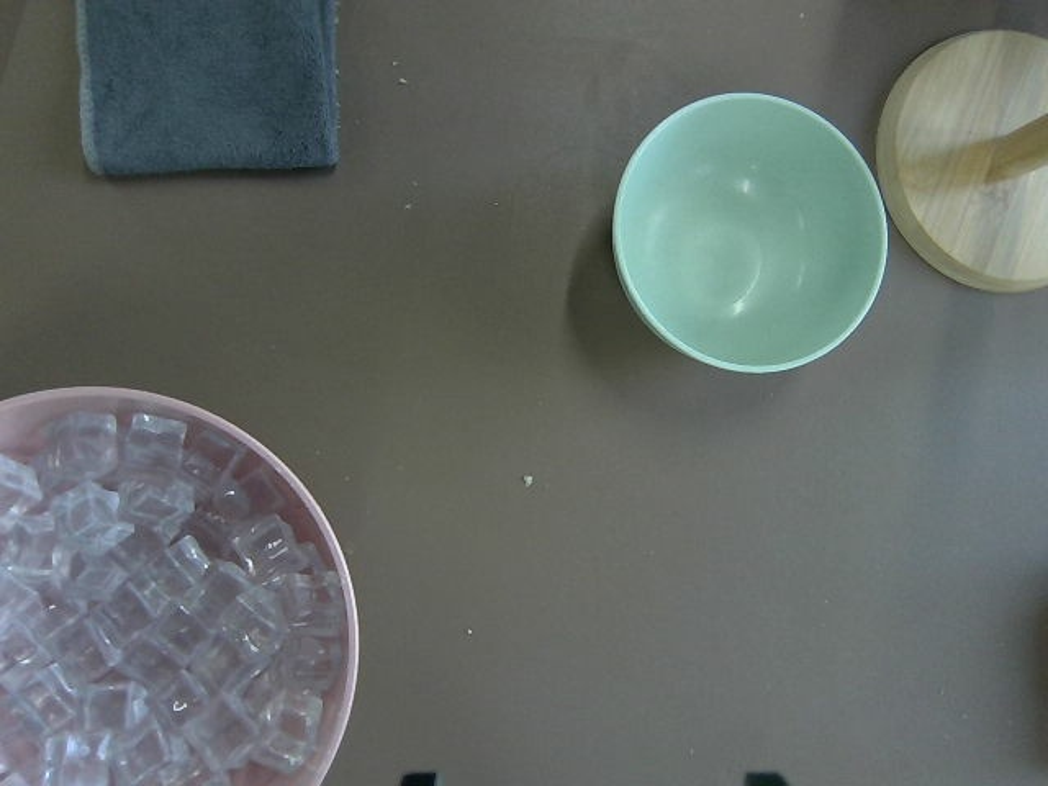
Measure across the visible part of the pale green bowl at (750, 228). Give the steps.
Real size ≈ 13.2 cm
Opposite edges: (749, 94), (749, 370)
Size in pixels = 370 - 94 = 276 px
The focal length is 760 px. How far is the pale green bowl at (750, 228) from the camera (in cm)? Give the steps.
Distance from the camera = focal length × real size / size in pixels = 760 × 13.2 / 276 = 36.3 cm
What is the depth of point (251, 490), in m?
0.32
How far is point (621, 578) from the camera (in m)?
0.40
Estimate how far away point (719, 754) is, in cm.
39.8
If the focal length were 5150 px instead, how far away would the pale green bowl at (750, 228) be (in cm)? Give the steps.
Distance from the camera = focal length × real size / size in pixels = 5150 × 13.2 / 276 = 246.3 cm
